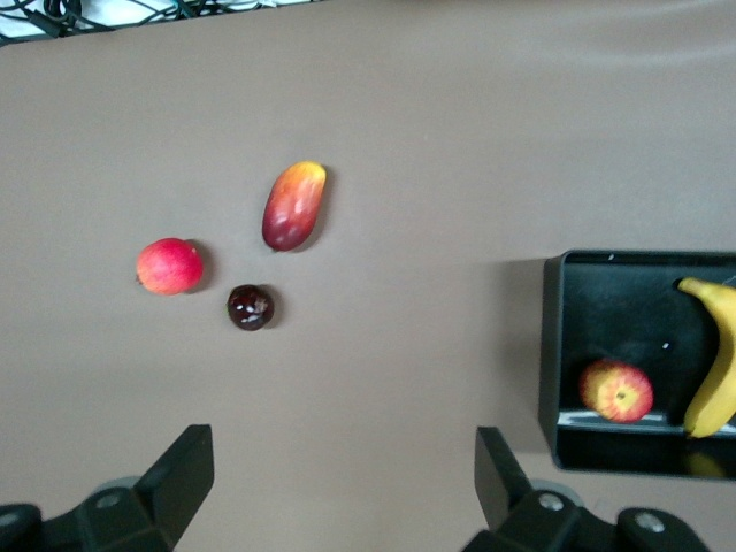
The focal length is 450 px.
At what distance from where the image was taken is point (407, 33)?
57.0 cm

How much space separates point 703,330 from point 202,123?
70.4 cm

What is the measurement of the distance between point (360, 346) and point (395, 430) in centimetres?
12.3

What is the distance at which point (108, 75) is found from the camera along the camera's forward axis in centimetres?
62.3

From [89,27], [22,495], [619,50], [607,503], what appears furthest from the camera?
[22,495]

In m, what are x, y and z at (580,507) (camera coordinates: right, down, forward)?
(0.049, 0.054, 0.105)

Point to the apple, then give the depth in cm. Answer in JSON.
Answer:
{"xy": [616, 391], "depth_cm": 50.1}

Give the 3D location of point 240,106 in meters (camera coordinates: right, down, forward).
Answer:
(-0.178, -0.237, 0.602)

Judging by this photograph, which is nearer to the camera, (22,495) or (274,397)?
(274,397)

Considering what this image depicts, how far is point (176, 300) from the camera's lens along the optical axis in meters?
0.630

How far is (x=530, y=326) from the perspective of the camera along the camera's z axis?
574mm

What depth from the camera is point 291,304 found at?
61.0cm

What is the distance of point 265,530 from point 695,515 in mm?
575

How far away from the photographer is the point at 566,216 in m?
0.560

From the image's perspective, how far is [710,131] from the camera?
53.4 centimetres

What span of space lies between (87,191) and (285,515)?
1.786 ft

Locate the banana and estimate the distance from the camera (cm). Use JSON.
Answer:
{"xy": [718, 368], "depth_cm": 52.7}

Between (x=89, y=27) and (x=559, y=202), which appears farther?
(x=89, y=27)

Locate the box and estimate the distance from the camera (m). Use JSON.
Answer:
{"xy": [551, 345], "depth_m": 0.508}

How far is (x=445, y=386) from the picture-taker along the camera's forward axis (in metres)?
0.591
